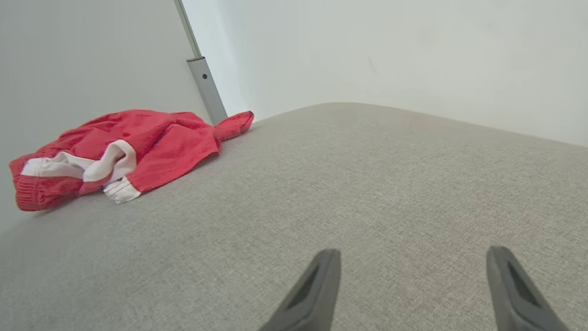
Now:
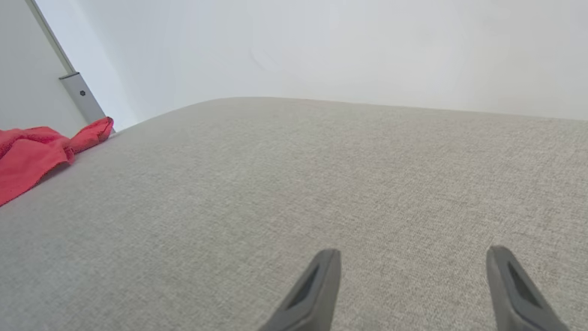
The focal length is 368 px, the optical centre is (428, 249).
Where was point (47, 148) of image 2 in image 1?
[199, 137]
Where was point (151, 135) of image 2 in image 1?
[292, 136]
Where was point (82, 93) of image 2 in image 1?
[205, 76]
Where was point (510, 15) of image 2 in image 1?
out of view
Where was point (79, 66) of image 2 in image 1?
[205, 52]
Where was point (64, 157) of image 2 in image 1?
[216, 148]
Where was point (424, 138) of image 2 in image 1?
[583, 183]
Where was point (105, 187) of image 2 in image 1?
[263, 187]
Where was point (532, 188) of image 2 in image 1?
out of view
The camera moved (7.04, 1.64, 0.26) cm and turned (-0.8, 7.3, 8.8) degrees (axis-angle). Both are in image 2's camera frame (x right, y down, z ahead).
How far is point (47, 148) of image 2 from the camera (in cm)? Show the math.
Same point in image 1: (199, 137)
Lens distortion: too large to triangulate
Depth by eye ≈ 33.3 cm
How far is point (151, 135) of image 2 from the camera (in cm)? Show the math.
Same point in image 1: (292, 136)
Lens distortion: too large to triangulate
Depth by eye ≈ 37.0 cm
